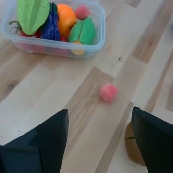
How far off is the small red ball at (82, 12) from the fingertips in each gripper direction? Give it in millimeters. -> left 15 millimeters, up 91 millimeters, forward 241 millimeters
